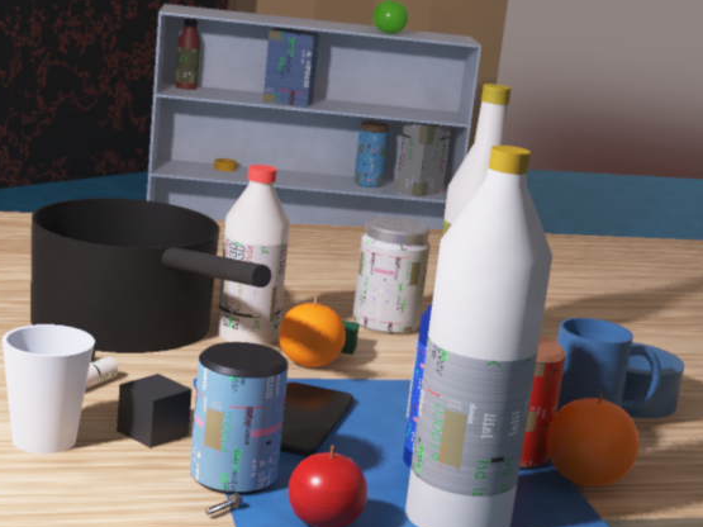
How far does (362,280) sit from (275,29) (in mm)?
1509

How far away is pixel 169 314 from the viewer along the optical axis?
137.1 cm

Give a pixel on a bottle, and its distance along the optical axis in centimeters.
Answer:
[260, 243], 139.7 centimeters

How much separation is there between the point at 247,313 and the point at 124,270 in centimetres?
15.1

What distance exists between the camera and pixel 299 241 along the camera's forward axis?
6.069 feet

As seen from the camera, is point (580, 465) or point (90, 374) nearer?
point (580, 465)

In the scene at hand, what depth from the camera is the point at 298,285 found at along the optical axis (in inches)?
64.99

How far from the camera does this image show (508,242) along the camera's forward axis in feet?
3.232

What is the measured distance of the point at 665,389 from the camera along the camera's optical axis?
1341 millimetres

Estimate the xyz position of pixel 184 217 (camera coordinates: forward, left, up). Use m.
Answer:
(1.505, 0.191, 0.053)

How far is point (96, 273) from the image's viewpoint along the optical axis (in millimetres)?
1336

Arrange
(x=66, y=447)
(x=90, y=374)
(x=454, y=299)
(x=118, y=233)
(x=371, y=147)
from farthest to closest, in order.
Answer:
(x=371, y=147), (x=118, y=233), (x=90, y=374), (x=66, y=447), (x=454, y=299)

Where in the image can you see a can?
(238, 417)

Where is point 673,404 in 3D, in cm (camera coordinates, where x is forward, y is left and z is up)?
(135.8, -33.5, -14.7)

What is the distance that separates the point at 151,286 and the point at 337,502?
0.421 meters

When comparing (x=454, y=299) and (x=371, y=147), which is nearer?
(x=454, y=299)

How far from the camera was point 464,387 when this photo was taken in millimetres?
1012

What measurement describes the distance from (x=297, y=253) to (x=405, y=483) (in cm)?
69.2

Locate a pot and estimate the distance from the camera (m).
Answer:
(129,280), 1.340 m

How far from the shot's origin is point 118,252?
4.360 ft
